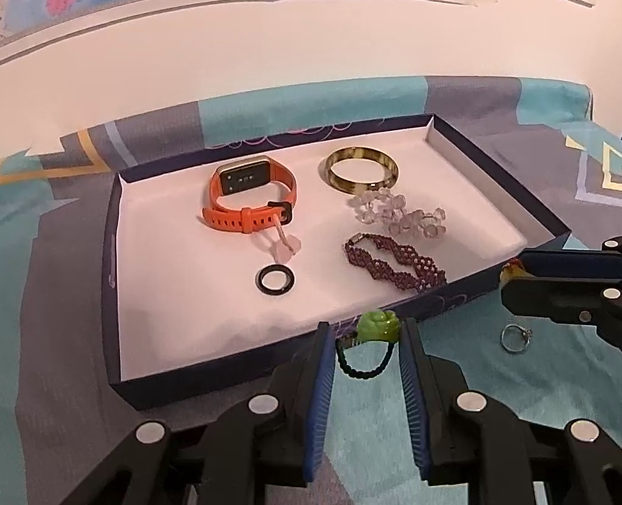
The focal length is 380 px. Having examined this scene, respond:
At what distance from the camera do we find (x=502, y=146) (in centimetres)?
35.2

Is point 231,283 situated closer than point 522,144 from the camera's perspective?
Yes

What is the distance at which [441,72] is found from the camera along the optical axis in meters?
0.40

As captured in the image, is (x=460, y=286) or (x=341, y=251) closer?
(x=460, y=286)

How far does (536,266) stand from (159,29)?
1.122 feet

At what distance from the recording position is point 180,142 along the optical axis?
333 mm

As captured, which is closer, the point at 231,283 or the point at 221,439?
the point at 221,439

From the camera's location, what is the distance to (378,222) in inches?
10.54

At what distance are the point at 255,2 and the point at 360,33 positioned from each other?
0.12m

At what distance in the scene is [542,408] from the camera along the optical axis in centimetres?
16.3

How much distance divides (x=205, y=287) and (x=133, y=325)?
52 mm

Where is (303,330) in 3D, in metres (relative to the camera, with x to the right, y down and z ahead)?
(-0.005, 0.043, 0.207)

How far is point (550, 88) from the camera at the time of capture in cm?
45.0

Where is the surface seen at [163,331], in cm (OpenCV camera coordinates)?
(-8.6, 4.6, 20.3)

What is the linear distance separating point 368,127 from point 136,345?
260 millimetres

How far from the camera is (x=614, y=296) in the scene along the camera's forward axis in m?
0.10

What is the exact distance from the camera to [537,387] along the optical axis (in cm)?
17.3

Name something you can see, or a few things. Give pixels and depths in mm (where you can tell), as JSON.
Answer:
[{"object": "plain black ring", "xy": [276, 280]}, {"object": "white floor", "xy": [178, 307], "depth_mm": 216}, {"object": "silver ring", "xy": [514, 337]}, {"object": "glossy olive bangle", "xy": [361, 169]}, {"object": "dark purple beaded bracelet", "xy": [395, 261]}, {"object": "clear faceted-bead bracelet", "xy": [404, 215]}]
